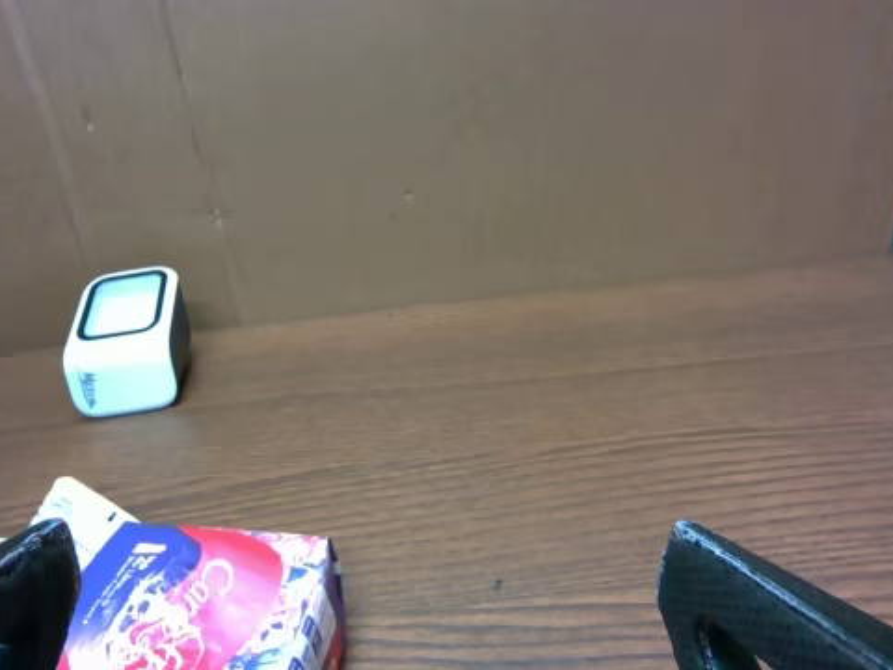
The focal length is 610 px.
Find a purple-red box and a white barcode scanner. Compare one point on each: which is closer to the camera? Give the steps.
Purple-red box: at (213, 596), depth ~ 25.2 cm
White barcode scanner: at (125, 339), depth ~ 50.5 cm
Depths: 25.2 < 50.5
Answer: purple-red box
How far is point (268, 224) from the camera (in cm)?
61.9
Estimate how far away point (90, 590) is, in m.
0.265
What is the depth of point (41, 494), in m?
0.431
